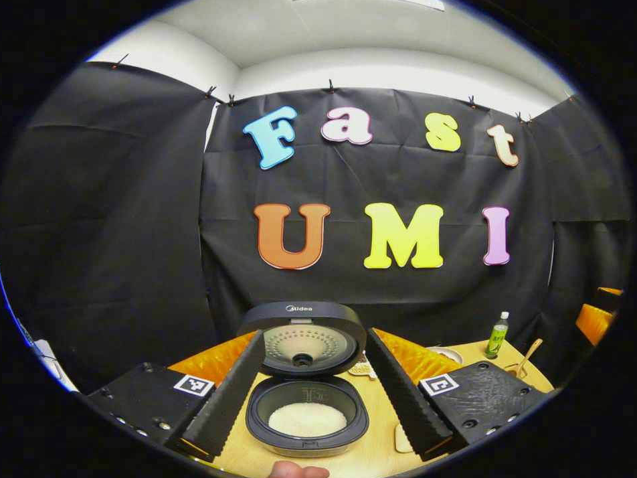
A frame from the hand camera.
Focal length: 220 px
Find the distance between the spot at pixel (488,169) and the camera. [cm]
About 70.8 cm from the camera.
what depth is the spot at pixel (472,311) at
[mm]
It's 691 mm away.
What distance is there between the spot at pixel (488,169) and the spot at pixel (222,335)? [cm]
Looks like 158.9 cm.
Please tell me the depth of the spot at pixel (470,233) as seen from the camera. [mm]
Looks like 739 mm.
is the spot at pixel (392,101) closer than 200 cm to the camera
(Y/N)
Y
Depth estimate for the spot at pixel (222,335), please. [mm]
The camera is 898 mm from the spot at pixel (222,335).
